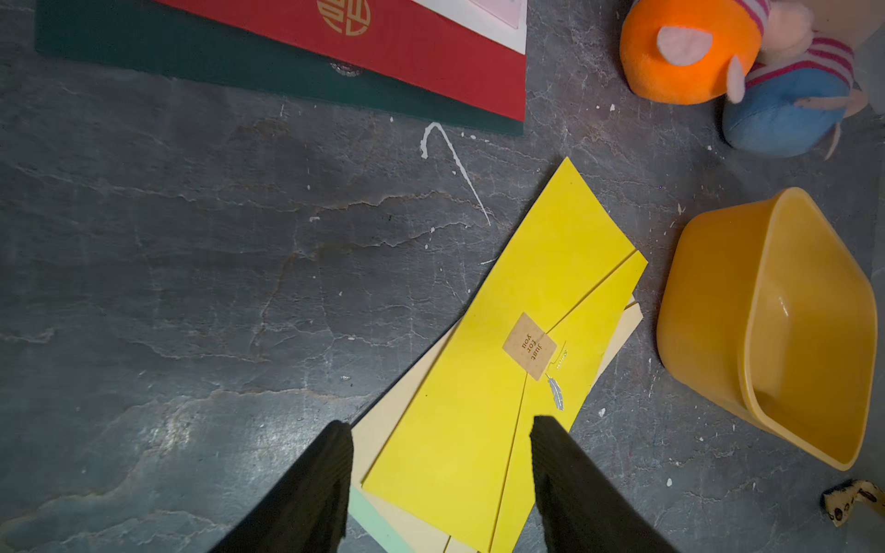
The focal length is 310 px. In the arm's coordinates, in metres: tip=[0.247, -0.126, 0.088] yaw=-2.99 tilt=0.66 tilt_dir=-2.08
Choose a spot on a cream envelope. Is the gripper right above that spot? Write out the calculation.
Cream envelope: at (404, 534)
Spot straight below the gripper: (379, 371)
Offset right in the picture ≈ 0.014 m
Offset up in the picture ≈ -0.086 m
Picture right, in the arm's axes = (cos(yaw), sin(yaw)) = (cos(-2.99), sin(-2.99)) = (-0.989, -0.151)
Picture up, in the arm's axes = (-sin(yaw), cos(yaw)) = (0.151, -0.989)
Move = offset right × picture right + offset up × picture up = 0.014 × (-0.989, -0.151) + (-0.086) × (0.151, -0.989) = (-0.027, 0.083) m
New position = tip + move = (0.247, -0.126) + (-0.027, 0.083) = (0.220, -0.043) m
Length of the move = √((-0.027)² + 0.083²) = 0.087 m
Lined up (within 0.02 m)? 0.087 ≥ 0.02, so no
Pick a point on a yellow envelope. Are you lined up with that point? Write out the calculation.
Yellow envelope: at (453, 463)
Spot straight below the gripper: (379, 371)
Offset right in the picture ≈ 0.044 m
Offset up in the picture ≈ -0.056 m
Picture right, in the arm's axes = (cos(yaw), sin(yaw)) = (cos(-2.99), sin(-2.99)) = (-0.989, -0.151)
Picture up, in the arm's axes = (-sin(yaw), cos(yaw)) = (0.151, -0.989)
Move = offset right × picture right + offset up × picture up = 0.044 × (-0.989, -0.151) + (-0.056) × (0.151, -0.989) = (-0.052, 0.049) m
New position = tip + move = (0.247, -0.126) + (-0.052, 0.049) = (0.195, -0.077) m
Length of the move = √((-0.052)² + 0.049²) = 0.071 m
Lined up (within 0.02 m)? 0.071 ≥ 0.02, so no
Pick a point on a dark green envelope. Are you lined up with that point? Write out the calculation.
Dark green envelope: at (139, 35)
Spot straight below the gripper: (379, 371)
Offset right in the picture ≈ -0.099 m
Offset up in the picture ≈ 0.140 m
Picture right, in the arm's axes = (cos(yaw), sin(yaw)) = (cos(-2.99), sin(-2.99)) = (-0.989, -0.151)
Picture up, in the arm's axes = (-sin(yaw), cos(yaw)) = (0.151, -0.989)
Move = offset right × picture right + offset up × picture up = -0.099 × (-0.989, -0.151) + 0.140 × (0.151, -0.989) = (0.119, -0.124) m
New position = tip + move = (0.247, -0.126) + (0.119, -0.124) = (0.366, -0.250) m
Length of the move = √(0.119² + (-0.124)²) = 0.172 m
Lined up (within 0.02 m)? 0.172 ≥ 0.02, so no
